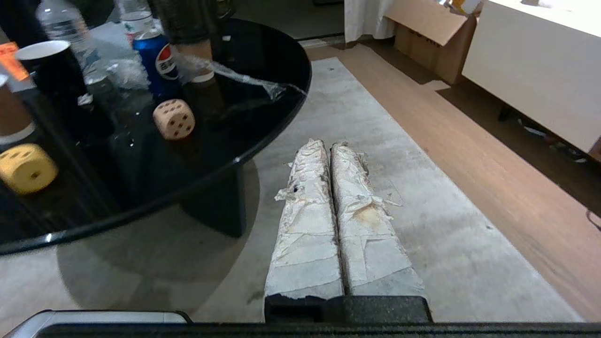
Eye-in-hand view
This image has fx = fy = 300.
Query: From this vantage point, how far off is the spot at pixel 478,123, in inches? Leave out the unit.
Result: 49
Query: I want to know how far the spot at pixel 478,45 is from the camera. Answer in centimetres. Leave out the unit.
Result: 121
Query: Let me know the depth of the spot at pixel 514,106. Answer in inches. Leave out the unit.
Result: 45
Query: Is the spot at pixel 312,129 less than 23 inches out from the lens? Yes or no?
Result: no
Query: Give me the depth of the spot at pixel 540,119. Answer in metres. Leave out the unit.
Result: 1.05
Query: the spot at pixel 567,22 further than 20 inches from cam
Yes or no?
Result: yes
